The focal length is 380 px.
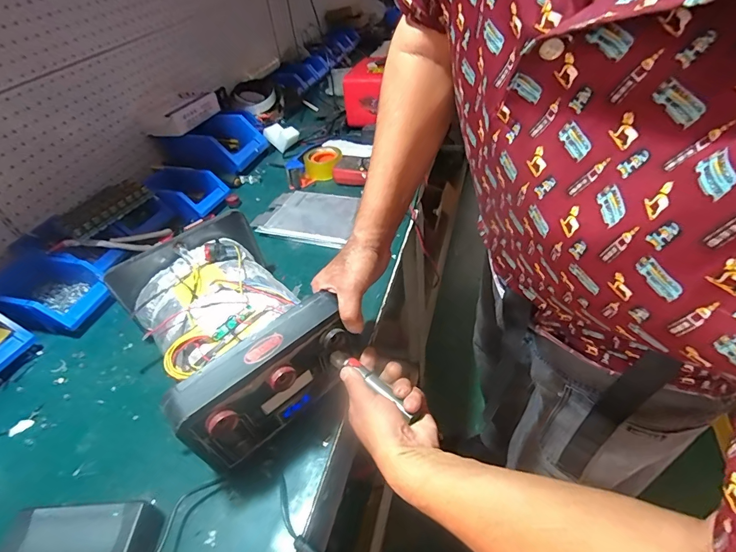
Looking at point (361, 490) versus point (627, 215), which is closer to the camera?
point (627, 215)

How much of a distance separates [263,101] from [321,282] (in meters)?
0.974

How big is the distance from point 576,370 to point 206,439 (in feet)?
1.425

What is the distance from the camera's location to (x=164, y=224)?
84.3cm

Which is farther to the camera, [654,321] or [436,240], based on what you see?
[436,240]

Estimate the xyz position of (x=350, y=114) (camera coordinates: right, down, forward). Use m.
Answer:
(-0.053, -0.488, 1.155)

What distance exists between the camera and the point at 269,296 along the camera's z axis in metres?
0.521

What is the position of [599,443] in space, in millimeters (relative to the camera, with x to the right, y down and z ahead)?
(296, 214, 486)

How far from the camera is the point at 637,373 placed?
0.398 meters

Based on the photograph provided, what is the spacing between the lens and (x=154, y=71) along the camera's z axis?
1.024 metres

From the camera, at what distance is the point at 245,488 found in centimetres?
46.5

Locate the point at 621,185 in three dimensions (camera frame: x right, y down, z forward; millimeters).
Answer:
(119, -43, 180)

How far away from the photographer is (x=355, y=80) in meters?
1.100

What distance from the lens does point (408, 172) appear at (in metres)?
0.443

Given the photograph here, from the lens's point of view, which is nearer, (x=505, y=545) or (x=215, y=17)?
(x=505, y=545)

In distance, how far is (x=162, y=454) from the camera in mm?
504

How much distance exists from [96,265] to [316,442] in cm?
56.8

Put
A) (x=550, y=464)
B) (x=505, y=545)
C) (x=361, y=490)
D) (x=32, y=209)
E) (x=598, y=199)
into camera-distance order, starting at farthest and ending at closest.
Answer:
(x=361, y=490) → (x=32, y=209) → (x=550, y=464) → (x=505, y=545) → (x=598, y=199)

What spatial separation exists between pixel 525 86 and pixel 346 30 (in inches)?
78.61

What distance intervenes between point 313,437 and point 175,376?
0.619 feet

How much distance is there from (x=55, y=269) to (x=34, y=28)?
480mm

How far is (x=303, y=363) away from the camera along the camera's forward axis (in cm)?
45.5

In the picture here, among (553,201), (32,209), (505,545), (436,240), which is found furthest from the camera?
(436,240)
